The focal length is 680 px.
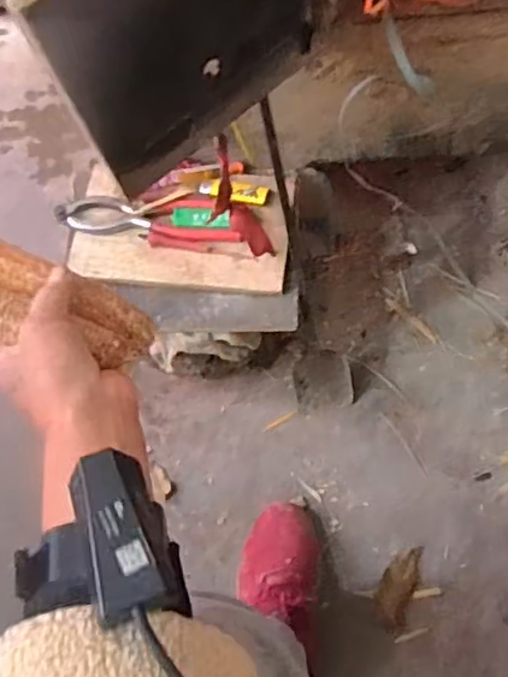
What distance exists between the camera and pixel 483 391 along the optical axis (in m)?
0.831

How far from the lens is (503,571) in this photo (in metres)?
0.752

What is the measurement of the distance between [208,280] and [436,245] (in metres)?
0.342

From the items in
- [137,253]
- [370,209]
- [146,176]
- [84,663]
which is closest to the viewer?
[84,663]

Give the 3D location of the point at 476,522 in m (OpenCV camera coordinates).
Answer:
(0.255, 0.209, 0.778)

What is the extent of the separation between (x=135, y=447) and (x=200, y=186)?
431 mm

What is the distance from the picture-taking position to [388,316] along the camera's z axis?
0.885m

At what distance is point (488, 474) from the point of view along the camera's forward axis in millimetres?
801

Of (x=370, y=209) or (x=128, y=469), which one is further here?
(x=370, y=209)

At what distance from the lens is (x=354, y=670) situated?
2.467 feet

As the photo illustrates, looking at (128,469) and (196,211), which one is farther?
(196,211)

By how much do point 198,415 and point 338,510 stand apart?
210 millimetres

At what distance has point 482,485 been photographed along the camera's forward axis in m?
0.797

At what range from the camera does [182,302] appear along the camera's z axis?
28.87 inches

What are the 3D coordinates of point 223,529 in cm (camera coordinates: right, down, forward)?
(-3.3, 22.3, 83.2)

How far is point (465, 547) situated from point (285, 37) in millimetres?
571

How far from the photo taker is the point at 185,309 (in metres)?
0.733

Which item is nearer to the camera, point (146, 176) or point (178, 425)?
point (146, 176)

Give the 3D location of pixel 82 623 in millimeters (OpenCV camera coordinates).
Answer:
(-69, 116, 298)

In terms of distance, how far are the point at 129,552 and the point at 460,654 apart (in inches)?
22.37

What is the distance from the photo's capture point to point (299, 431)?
0.844 m

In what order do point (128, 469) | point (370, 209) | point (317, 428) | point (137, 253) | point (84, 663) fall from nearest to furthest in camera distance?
point (84, 663), point (128, 469), point (137, 253), point (317, 428), point (370, 209)

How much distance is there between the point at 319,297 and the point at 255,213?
8.35 inches
